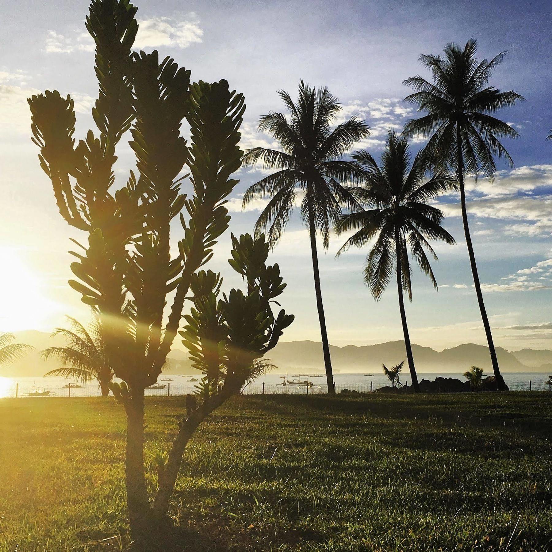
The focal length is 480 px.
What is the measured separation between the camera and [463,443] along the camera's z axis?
10.8 metres

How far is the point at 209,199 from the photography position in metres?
5.23

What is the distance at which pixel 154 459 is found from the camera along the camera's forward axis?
27.4ft

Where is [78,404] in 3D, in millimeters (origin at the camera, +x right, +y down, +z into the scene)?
(-8107, 5264, 19734)

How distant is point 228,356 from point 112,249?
157cm

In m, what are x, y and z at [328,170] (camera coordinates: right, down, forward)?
(2.80, -5.63, 25.77)

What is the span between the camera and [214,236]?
5.26 meters

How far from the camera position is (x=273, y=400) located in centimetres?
2000

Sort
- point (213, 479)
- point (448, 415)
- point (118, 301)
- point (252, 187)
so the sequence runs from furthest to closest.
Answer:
point (252, 187) > point (448, 415) > point (213, 479) > point (118, 301)

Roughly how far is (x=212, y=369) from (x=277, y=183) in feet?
70.3

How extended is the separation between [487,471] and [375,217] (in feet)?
73.0

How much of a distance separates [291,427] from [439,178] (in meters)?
21.0

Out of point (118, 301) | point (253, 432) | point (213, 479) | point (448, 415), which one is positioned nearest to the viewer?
point (118, 301)

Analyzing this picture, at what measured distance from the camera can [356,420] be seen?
14328 mm

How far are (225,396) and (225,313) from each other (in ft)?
2.89

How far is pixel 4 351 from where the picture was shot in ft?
80.0

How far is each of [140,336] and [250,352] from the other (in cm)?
114

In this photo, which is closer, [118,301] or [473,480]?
[118,301]

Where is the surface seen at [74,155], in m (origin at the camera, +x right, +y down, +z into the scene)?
(-2.06, -1.23, 4.91)

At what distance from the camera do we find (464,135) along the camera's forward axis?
26.7m

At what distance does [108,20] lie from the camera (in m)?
5.47
